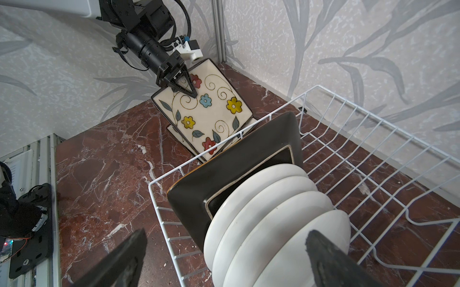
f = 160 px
How far apart are the jaw tips and the square flower-painted plate @ (206, 118) in meters?
Answer: 0.385
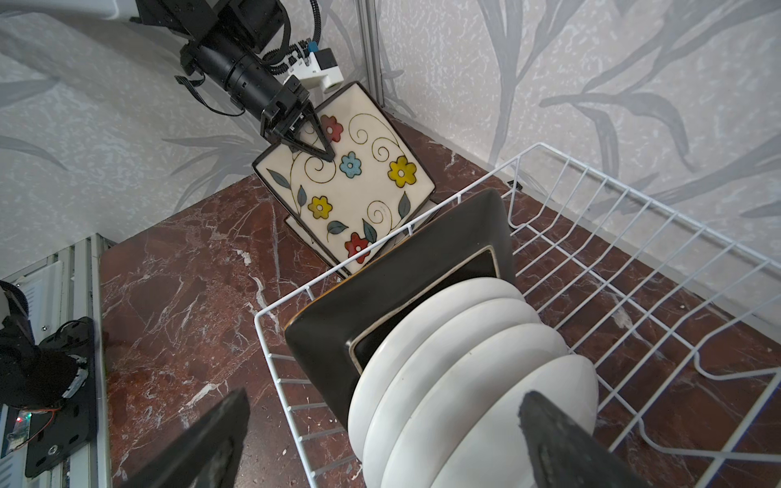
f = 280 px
How far apart are the jaw tips and the square flower-painted plate @ (354, 197) in meters?
Answer: 0.361
